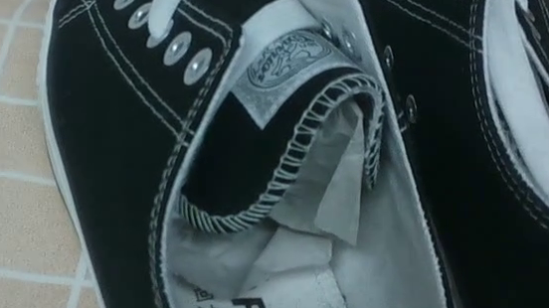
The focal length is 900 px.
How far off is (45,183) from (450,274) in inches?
5.24

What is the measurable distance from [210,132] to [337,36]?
1.59 inches

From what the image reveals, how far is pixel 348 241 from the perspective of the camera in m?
0.227

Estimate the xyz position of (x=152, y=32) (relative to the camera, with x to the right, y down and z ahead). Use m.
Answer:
(-0.033, -0.033, 0.245)

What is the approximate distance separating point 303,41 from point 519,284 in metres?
0.078

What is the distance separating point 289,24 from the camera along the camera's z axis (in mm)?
228

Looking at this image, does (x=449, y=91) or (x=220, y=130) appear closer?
(x=220, y=130)

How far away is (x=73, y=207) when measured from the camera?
0.266 meters

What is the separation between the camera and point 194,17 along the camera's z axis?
235 millimetres

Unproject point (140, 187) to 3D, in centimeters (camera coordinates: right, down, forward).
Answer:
(-3.1, 0.8, 21.0)

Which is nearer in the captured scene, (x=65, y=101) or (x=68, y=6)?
(x=65, y=101)

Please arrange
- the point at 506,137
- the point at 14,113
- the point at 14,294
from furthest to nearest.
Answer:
the point at 14,113 → the point at 14,294 → the point at 506,137

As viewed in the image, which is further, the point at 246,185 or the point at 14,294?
the point at 14,294

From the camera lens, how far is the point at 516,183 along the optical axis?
0.214 meters

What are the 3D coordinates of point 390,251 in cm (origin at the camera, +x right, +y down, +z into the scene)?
(2.8, 2.4, 21.8)

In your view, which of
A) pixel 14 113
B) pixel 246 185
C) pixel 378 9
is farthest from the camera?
pixel 14 113

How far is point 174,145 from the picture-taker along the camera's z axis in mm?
204

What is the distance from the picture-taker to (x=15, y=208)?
11.13 inches

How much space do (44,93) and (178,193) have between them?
0.354ft

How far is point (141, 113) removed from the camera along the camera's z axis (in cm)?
22.4

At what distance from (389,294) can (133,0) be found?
0.119 m

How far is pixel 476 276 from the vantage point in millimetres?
230
